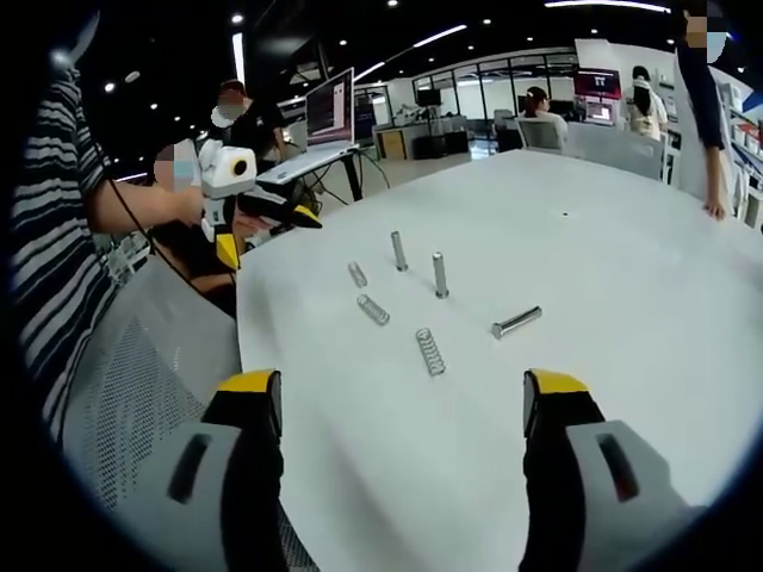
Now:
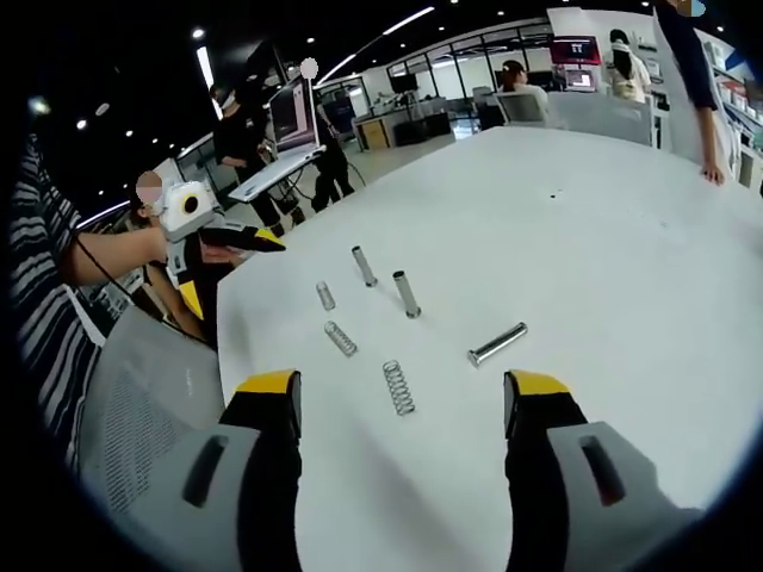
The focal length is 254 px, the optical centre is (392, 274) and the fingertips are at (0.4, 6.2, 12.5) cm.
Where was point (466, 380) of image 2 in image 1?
[490, 350]
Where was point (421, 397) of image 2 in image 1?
[449, 362]
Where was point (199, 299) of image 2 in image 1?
[236, 253]
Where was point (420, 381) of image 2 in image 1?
[448, 349]
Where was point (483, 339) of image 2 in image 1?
[504, 317]
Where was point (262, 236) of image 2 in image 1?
[302, 211]
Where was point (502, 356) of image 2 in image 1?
[521, 332]
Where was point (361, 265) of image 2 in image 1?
[397, 249]
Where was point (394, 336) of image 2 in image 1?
[423, 312]
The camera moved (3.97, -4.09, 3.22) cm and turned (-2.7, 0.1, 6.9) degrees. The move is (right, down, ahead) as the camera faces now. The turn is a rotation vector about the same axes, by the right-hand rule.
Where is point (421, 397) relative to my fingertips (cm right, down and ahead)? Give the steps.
Same point in image 1: (449, 362)
Lens distortion: too large to triangulate
Depth by eye ~ 19.9 cm
Right of the camera ~ 2.5 cm
Down from the camera ~ 10.6 cm
Offset = (right, down, depth) - fingertips = (2.5, 10.6, 19.9) - (0.4, 6.2, 12.5) = (2.1, 4.4, 7.4) cm
Would closing now pinch that exact spot? no
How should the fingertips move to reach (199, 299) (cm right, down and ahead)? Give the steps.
Same point in image 1: (236, 253)
Lens distortion: too large to triangulate
Depth by eye ~ 24.0 cm
Right of the camera ~ -23.4 cm
Down from the camera ~ 3.1 cm
Offset = (right, down, depth) - fingertips = (-23.4, 3.1, 24.0) - (0.4, 6.2, 12.5) = (-23.8, -3.1, 11.5) cm
Would closing now pinch that exact spot? no
